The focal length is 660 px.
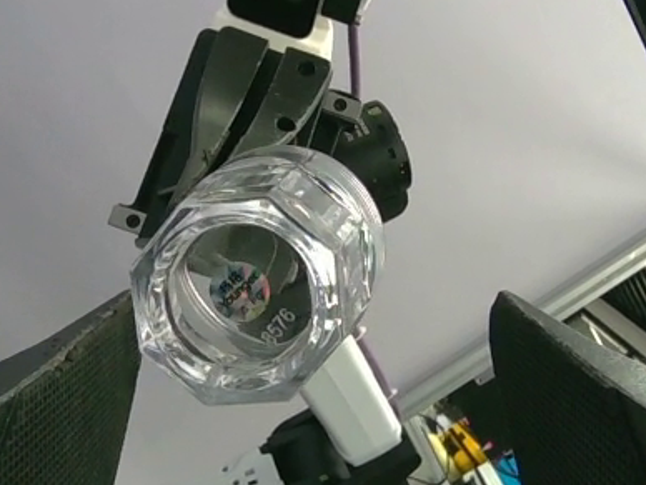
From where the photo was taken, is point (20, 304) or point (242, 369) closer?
point (242, 369)

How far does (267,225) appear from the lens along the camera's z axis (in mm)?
134

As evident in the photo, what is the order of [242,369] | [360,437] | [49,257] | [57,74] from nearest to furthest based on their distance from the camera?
[242,369] → [360,437] → [57,74] → [49,257]

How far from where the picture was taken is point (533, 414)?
0.398 ft

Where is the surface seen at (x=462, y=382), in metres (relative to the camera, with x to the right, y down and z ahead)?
(0.194, 0.195, 0.914)

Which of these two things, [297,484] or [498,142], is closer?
[297,484]

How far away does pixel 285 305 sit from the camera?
0.466 ft

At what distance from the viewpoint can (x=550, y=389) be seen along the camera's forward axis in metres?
0.11

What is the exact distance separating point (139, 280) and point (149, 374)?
2.419 ft

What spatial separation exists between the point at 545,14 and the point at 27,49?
0.60 metres

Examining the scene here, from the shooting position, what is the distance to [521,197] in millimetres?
849

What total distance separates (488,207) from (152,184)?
0.63 metres

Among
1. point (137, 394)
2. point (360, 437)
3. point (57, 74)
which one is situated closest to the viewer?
point (360, 437)

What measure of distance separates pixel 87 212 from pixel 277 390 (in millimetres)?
687

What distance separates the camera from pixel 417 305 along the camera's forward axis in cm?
87.6

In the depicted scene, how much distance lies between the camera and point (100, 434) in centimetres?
12.3

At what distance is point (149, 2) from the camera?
71.0 cm

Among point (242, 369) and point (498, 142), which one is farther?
point (498, 142)

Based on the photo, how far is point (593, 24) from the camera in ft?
2.59

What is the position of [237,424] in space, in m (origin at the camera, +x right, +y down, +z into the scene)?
(-0.115, 0.243, 0.882)

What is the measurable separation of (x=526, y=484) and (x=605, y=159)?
2.651 feet

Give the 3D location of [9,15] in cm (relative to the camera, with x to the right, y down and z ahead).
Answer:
(-33.7, -24.3, 69.4)

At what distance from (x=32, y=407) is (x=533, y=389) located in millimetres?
85
